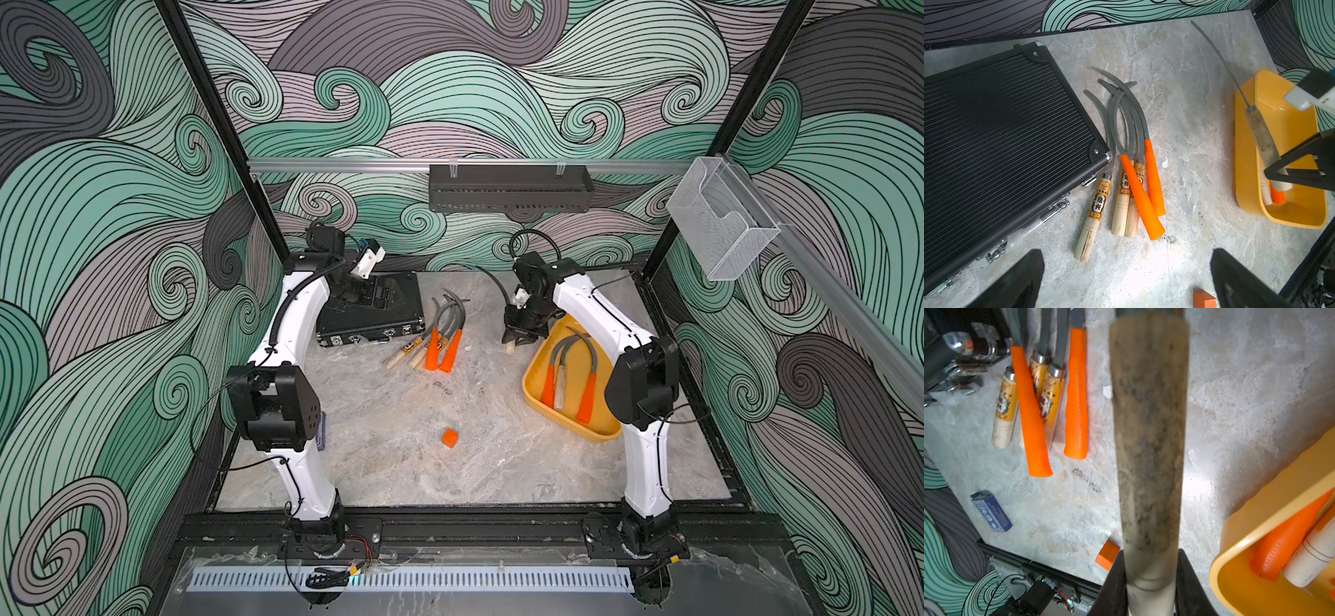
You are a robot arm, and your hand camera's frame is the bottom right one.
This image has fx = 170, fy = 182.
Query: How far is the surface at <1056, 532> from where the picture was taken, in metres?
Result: about 0.40 metres
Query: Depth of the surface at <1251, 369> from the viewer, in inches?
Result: about 5 inches
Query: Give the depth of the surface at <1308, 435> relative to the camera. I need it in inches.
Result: about 5 inches
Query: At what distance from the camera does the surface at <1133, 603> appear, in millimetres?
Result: about 63 millimetres
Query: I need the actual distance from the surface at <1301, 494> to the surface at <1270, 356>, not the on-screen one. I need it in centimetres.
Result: about 11 centimetres
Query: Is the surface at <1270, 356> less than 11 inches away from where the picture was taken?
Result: yes
